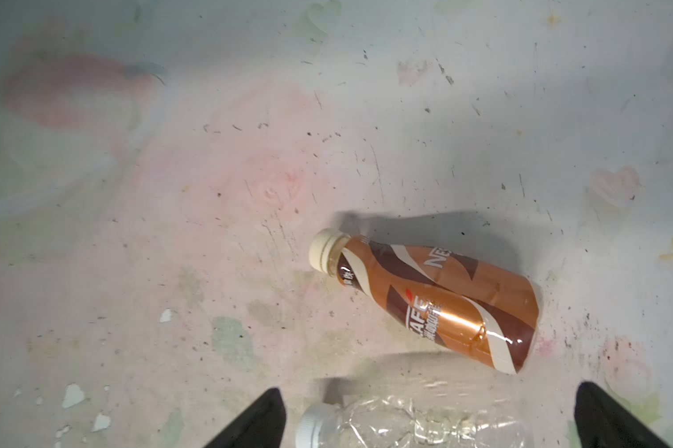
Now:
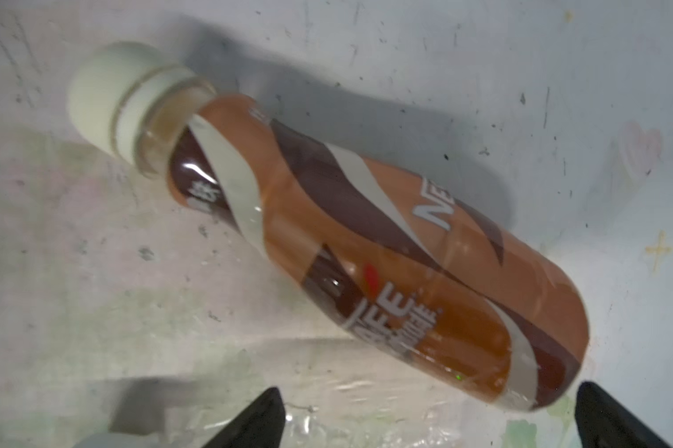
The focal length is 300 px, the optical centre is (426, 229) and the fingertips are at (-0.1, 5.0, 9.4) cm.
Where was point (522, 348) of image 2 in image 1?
[489, 319]
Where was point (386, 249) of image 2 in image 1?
[413, 281]
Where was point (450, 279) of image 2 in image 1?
[443, 289]
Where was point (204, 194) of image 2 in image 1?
[348, 276]
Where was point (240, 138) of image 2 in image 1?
[358, 251]
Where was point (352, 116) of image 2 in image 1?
[407, 229]
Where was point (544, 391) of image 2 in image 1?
[512, 345]
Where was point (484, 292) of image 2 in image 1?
[460, 293]
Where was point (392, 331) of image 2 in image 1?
[425, 321]
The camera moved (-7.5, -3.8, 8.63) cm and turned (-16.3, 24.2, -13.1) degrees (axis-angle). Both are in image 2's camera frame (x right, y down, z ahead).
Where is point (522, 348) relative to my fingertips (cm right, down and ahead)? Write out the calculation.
Match in image 1: (489, 319)
Lens distortion: small
Without the rotation = (489, 319) rotated by (16.3, -24.2, 13.1) degrees = (349, 228)
Disparity in x = 349 - 522 = -173 px
Pixels from centre = 349 - 426 = -77 px
Depth = (focal length · move right - pixels from centre · move ahead) / disparity = (300 · (-7.5) - (-77) · 8.63) / (-173) = (-2250 - (-664.51)) / (-173) = -1585.49 / (-173) = 9.2 cm
Right of the camera ≈ 2.9 cm
Down from the camera ≈ 3.4 cm
Offset = (right, down, depth) - fingertips = (2.9, 3.4, 9.2) - (-0.1, 5.0, 9.4) = (3.0, -1.6, -0.2) cm
Between the fingers? maybe
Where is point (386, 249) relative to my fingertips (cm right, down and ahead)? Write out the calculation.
Match in image 1: (413, 281)
Lens distortion: small
Without the rotation = (413, 281) rotated by (16.3, -24.2, 13.1) degrees = (273, 175)
Disparity in x = 273 - 386 = -113 px
Pixels from centre = 273 - 426 = -153 px
Depth = (focal length · move right - pixels from centre · move ahead) / disparity = (300 · (-7.5) - (-153) · 8.63) / (-113) = (-2250 - (-1320.39)) / (-113) = -929.61 / (-113) = 8.2 cm
Right of the camera = (x - centre x) · depth / focal length = (386 - 426) · 8.2 / 300 = -1.1 cm
Down from the camera = (y - centre y) · depth / focal length = (249 - 229) · 8.2 / 300 = 0.5 cm
Offset = (right, down, depth) - fingertips = (-1.1, 0.5, 8.2) - (-0.1, 5.0, 9.4) = (-1.0, -4.5, -1.2) cm
Between the fingers? no
